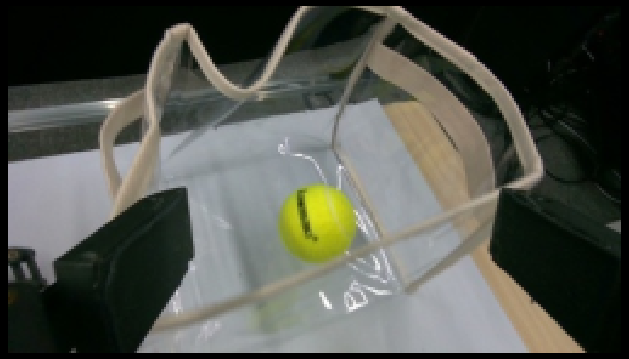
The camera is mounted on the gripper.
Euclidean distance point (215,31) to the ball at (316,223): 109 cm.
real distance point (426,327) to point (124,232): 34 cm.
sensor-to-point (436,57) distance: 25 cm.
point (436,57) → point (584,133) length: 171 cm.
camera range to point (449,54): 24 cm.
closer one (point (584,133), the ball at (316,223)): The ball at (316,223).
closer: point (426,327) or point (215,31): Point (426,327).
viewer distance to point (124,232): 6 cm.
